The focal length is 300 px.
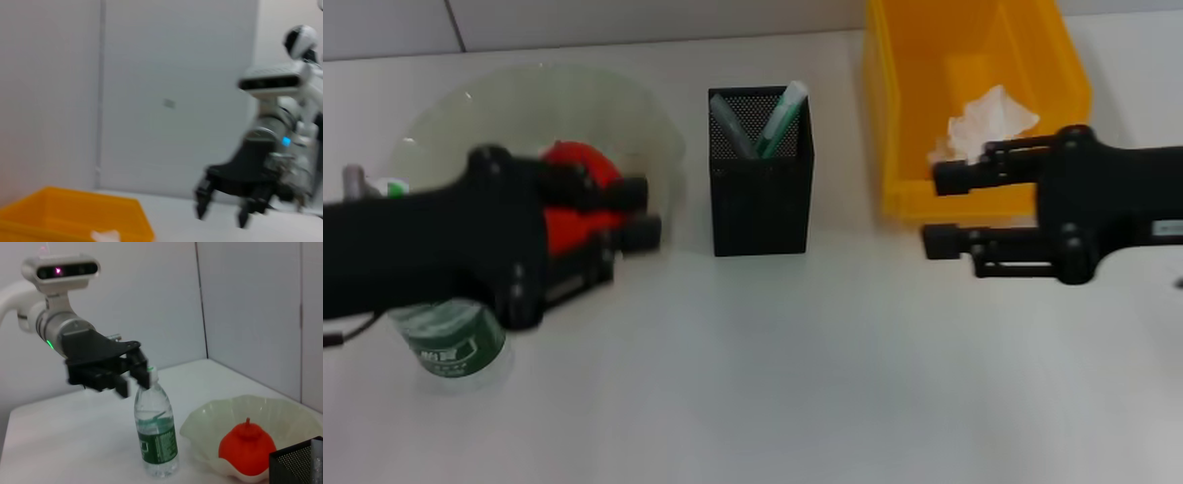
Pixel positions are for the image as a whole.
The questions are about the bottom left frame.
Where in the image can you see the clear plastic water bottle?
(157, 436)

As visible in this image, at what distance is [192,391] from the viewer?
77.4 cm

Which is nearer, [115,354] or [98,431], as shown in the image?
[115,354]

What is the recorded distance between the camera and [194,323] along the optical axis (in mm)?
949

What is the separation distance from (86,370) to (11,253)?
0.54m

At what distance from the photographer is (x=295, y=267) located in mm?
569

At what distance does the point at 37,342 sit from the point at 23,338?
0.118 ft

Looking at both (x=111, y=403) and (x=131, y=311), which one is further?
(x=131, y=311)

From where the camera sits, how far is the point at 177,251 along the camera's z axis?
2.863ft

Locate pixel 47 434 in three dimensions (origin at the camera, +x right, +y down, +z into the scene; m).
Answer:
(-0.254, 0.152, 0.664)

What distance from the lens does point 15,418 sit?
2.504 feet

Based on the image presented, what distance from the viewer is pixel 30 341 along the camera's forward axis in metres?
0.81

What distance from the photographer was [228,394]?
0.73m

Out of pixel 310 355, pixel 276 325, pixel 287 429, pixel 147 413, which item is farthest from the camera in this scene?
pixel 276 325

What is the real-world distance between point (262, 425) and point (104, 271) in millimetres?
559

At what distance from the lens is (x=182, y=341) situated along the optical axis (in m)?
0.95

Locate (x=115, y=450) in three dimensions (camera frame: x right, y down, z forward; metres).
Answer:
(-0.093, 0.162, 0.572)

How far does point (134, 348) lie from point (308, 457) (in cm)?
24.7
